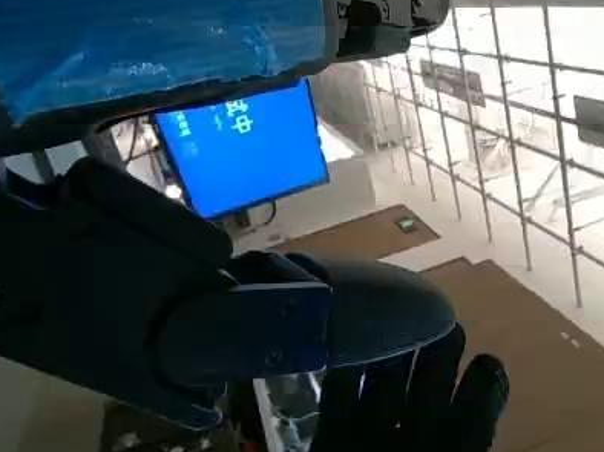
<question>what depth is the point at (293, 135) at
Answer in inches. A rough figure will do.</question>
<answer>The depth is 55 in.</answer>
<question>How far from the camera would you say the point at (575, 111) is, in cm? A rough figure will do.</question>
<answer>It's roughly 322 cm from the lens.</answer>
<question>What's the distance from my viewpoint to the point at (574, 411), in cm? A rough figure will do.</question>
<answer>Estimated at 247 cm.</answer>
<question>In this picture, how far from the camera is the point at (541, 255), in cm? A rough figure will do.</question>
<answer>Somewhere near 391 cm.</answer>
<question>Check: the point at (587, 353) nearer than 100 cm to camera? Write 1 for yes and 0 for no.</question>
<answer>0</answer>
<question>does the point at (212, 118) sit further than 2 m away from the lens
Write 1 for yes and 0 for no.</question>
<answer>0</answer>
